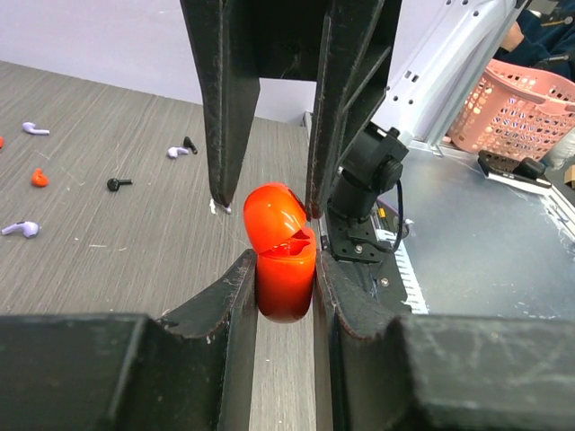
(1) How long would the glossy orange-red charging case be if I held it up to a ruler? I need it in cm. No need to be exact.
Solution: about 5 centimetres
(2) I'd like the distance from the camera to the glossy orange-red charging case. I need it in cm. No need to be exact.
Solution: about 12 centimetres
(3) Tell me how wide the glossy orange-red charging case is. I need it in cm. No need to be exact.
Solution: about 2 centimetres
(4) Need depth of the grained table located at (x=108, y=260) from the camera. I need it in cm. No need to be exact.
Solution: about 38 centimetres
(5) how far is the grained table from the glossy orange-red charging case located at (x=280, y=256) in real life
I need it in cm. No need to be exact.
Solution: about 32 centimetres
